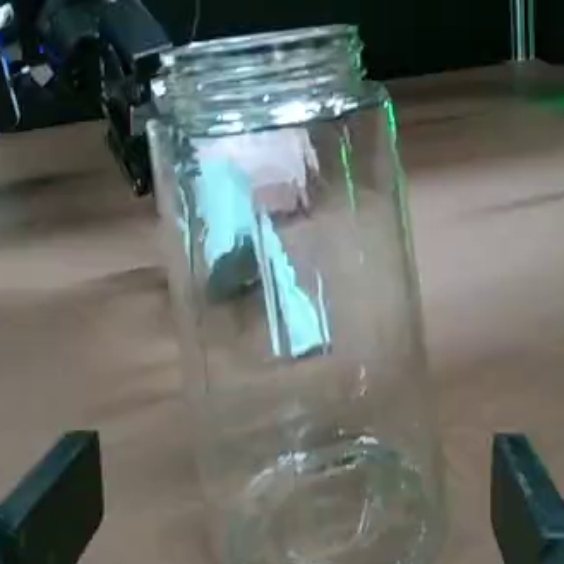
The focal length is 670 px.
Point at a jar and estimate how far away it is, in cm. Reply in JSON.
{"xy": [273, 136], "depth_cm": 16.5}
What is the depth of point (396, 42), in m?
1.40
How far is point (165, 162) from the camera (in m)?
0.17
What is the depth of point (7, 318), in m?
0.44
